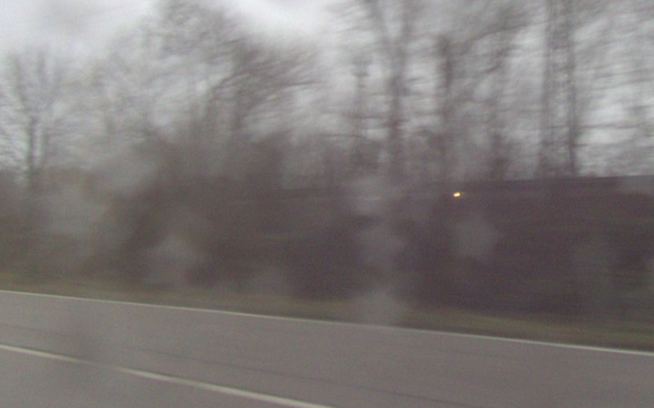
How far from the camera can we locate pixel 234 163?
24.5m

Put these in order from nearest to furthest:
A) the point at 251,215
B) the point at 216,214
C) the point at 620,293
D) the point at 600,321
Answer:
the point at 600,321 < the point at 620,293 < the point at 251,215 < the point at 216,214

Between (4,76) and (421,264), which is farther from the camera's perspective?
(4,76)

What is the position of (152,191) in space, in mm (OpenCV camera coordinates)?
(-6673, -475, 30029)

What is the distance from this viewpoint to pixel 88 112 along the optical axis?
43.9 meters

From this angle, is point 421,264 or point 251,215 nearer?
point 421,264

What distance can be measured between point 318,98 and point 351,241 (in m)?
5.56

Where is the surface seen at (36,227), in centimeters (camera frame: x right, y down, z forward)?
(-1116, 88, 3072)

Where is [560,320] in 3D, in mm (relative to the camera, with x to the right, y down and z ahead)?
(3687, 1792, 11318)

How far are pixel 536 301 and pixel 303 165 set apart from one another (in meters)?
9.95

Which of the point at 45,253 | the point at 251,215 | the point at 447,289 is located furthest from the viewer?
the point at 45,253

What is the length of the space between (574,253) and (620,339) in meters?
5.78

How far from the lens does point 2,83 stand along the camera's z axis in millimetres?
49687

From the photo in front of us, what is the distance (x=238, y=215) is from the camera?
22.4 m

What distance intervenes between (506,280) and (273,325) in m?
6.21

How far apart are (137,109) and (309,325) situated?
30.8 meters

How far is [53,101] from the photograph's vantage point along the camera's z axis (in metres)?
50.7

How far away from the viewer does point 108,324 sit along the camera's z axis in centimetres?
1201

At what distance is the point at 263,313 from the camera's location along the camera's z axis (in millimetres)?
12635

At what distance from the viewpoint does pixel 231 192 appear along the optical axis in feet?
81.2

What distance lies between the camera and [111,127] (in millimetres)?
39064

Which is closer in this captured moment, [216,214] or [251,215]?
[251,215]

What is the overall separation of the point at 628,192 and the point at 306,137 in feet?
37.1
